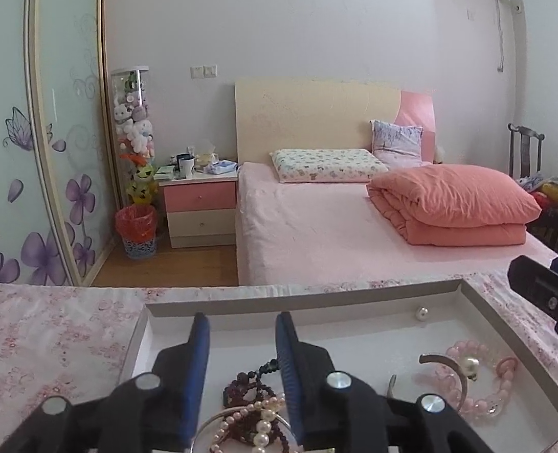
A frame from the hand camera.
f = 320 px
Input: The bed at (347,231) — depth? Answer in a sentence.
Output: Relative to the camera, the bed at (347,231) sits at a depth of 47.0 inches.
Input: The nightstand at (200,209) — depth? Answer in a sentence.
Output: Relative to the camera, the nightstand at (200,209) sits at a depth of 72.5 inches.
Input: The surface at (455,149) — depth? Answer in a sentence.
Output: Relative to the camera, the surface at (455,149) sits at a depth of 91.6 inches.
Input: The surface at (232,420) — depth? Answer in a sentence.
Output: Relative to the camera, the surface at (232,420) sits at a depth of 6.9 inches.
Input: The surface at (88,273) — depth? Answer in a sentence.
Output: Relative to the camera, the surface at (88,273) sits at a depth of 59.7 inches.
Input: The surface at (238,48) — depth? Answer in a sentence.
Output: Relative to the camera, the surface at (238,48) sits at a depth of 72.0 inches.
